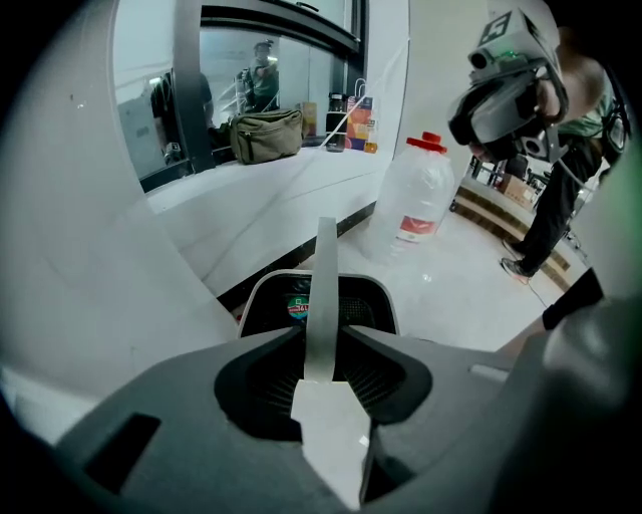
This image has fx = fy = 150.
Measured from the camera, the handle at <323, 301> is 105 mm away.
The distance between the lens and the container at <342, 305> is 342 mm.
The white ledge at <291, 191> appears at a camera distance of 422 mm.
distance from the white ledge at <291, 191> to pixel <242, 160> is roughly 195 mm
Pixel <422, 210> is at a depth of 430 mm.
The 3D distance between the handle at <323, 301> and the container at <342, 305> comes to 256 mm.
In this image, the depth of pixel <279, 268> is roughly 552 mm.
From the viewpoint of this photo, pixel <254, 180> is 323 mm away.
